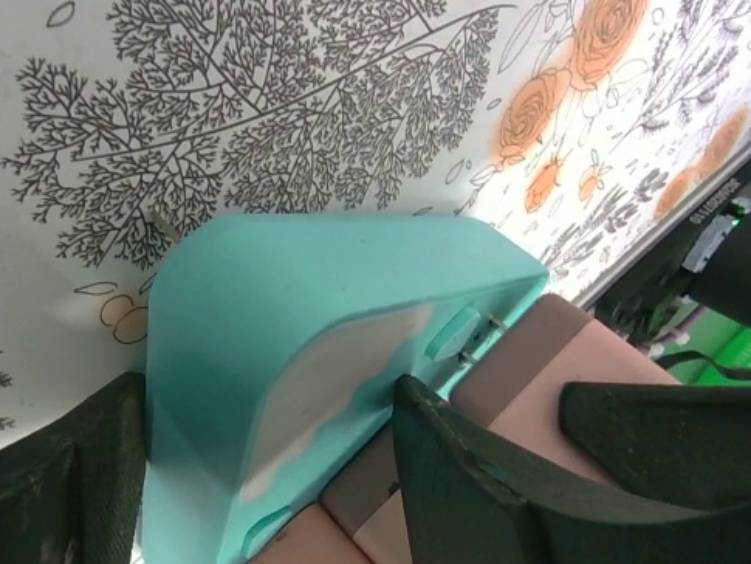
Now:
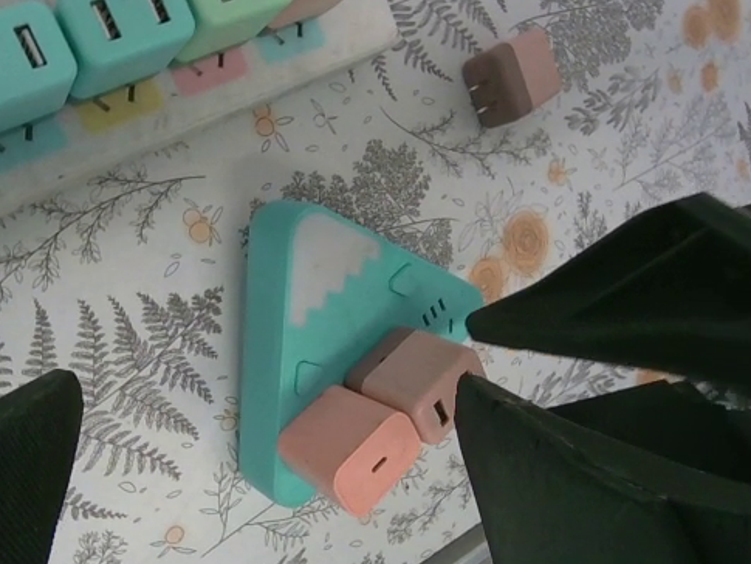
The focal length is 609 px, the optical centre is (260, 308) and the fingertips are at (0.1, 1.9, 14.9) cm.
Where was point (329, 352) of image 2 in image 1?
[303, 487]
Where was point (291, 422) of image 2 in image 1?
out of view
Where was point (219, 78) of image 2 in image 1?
out of view
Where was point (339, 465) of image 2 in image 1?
out of view
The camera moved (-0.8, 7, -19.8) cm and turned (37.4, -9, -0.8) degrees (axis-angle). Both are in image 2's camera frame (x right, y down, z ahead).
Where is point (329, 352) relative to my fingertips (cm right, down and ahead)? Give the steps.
Same point in image 1: (303, 487)
Lens distortion: small
With the camera's turn undone = (303, 487) rotated by (-37.4, 9, 0.8) degrees = (457, 1165)
Parallax in y = 1165 − 352 = 813 px
Pixels from centre = 1165 − 308 = 857 px
Depth = (focal length × move down − pixels from centre × move ahead) ÷ parallax = (609 × 7 − 857 × (-19.8)) ÷ 813 = (4263 − (-16968.6)) ÷ 813 = 21231.6 ÷ 813 = 26.1 cm
Right of the camera = (x − centre x) × depth ÷ focal length = (329 − 260) × 26.1 ÷ 609 = 3.0 cm
Down from the camera = (y − centre y) × depth ÷ focal length = (352 − 308) × 26.1 ÷ 609 = 1.9 cm
From the fingertips = (right, down, depth) − fingertips = (3.0, 1.9, 26.1) − (0.1, 1.9, 14.9) = (2.9, 0.0, 11.2) cm
Would the fingertips close on that exact spot? no
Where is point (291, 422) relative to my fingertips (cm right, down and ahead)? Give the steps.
Same point in image 1: out of view, so can't triangulate
Estimated depth ≈ 26.0 cm
Right of the camera = (x − centre x) × depth ÷ focal length = (291 − 260) × 26.0 ÷ 609 = 1.3 cm
Down from the camera = (y − centre y) × depth ÷ focal length = (422 − 308) × 26.0 ÷ 609 = 4.9 cm
From the fingertips = (right, down, depth) − fingertips = (1.3, 4.9, 26.0) − (0.1, 1.9, 14.9) = (1.2, 3.0, 11.1) cm
Would the fingertips close on that exact spot? no
